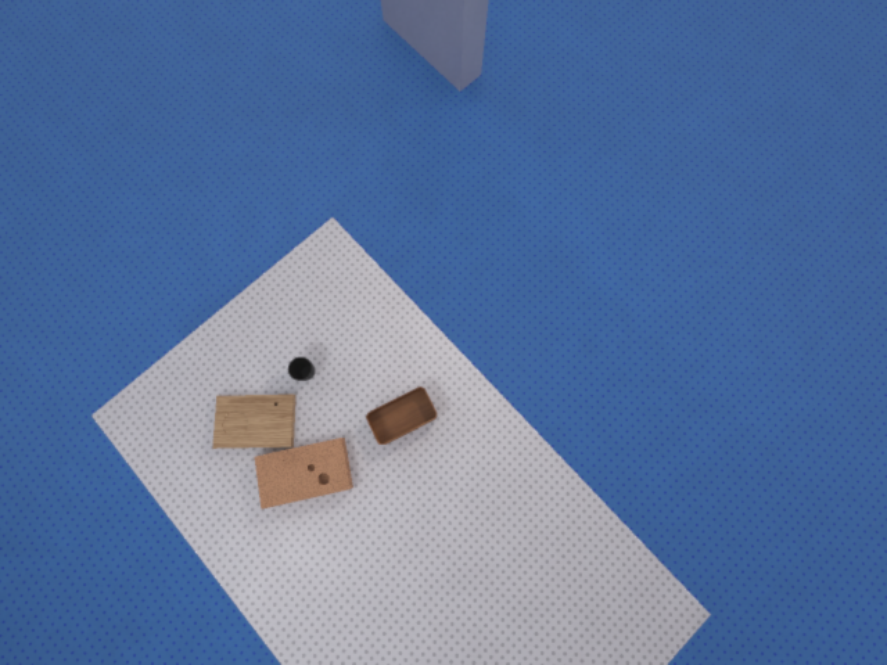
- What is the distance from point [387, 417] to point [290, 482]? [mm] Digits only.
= 231
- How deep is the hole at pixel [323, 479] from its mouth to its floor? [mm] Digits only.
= 18
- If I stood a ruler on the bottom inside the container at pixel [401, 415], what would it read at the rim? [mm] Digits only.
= 39
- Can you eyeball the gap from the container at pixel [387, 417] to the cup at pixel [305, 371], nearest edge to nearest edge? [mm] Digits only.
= 141
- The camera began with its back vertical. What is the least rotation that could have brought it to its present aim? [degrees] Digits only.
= 78
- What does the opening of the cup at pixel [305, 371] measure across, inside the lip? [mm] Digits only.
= 46
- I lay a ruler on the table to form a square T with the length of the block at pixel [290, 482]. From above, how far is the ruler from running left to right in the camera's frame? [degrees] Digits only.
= 78
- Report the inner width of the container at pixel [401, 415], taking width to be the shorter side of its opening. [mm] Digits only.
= 69
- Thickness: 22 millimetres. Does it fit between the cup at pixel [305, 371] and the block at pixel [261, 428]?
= Yes
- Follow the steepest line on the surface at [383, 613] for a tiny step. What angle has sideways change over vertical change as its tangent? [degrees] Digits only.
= 90
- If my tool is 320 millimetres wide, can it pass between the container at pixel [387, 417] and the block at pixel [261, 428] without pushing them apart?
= No
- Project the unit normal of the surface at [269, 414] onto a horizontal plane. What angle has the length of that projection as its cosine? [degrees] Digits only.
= 90
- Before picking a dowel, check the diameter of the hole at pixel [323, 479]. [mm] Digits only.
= 24
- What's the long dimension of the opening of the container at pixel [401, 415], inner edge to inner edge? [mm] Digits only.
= 131
